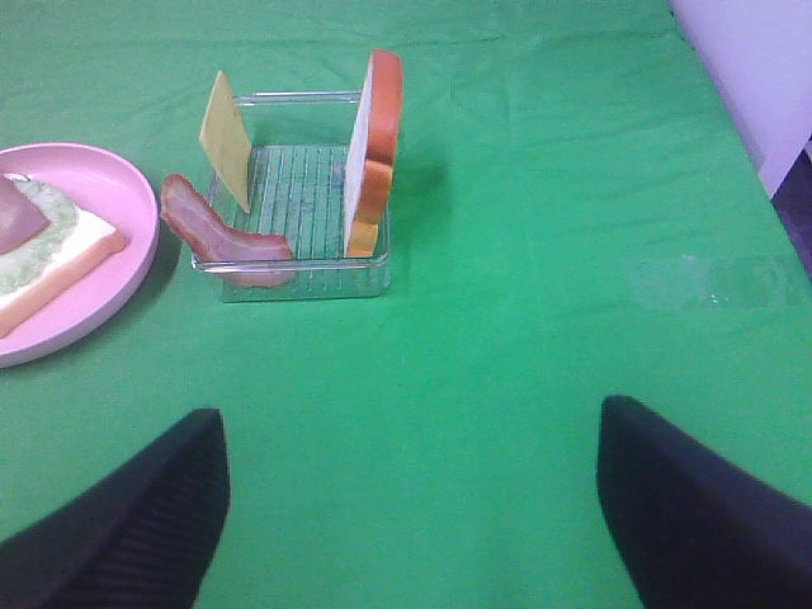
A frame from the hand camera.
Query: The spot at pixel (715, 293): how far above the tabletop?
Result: Approx. 0.0cm.
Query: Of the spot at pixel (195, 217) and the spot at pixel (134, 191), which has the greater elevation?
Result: The spot at pixel (195, 217).
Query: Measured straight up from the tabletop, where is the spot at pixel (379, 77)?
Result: Approx. 13.1cm.
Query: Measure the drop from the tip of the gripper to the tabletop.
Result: Approx. 26.1cm.
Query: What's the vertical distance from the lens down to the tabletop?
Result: Approx. 37.5cm.
